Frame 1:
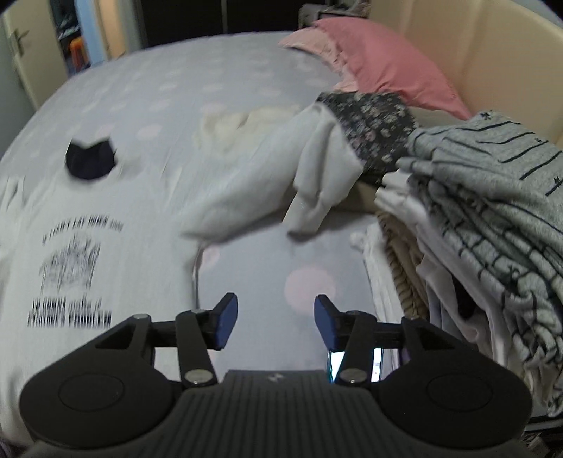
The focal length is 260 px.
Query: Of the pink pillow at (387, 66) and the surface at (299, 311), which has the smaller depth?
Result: the surface at (299, 311)
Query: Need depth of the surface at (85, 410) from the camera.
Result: around 3.6 centimeters
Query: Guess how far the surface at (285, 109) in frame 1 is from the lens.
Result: around 57.7 centimeters
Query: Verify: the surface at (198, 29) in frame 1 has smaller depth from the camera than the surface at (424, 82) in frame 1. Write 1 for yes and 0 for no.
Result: 0
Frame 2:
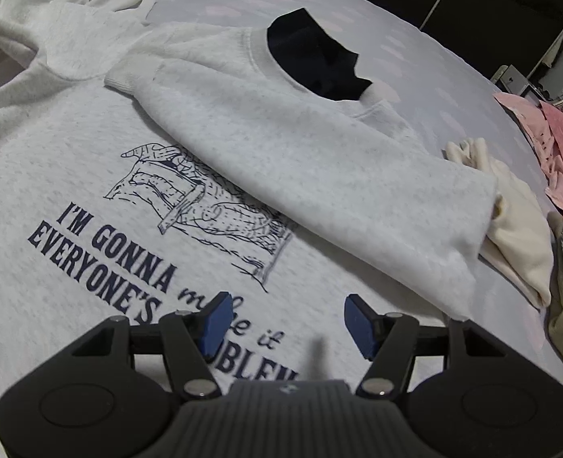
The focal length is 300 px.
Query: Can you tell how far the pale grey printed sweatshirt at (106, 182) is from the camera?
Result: around 20.6 centimeters
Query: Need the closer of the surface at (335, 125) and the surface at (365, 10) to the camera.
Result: the surface at (335, 125)
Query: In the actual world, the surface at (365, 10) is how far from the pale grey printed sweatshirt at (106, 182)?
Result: around 105.0 centimeters
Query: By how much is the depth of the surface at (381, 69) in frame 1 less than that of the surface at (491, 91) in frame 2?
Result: 26.9 centimeters
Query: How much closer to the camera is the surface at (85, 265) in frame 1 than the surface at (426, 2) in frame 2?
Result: 102.7 centimeters
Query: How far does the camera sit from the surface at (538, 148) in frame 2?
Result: around 69.5 centimeters
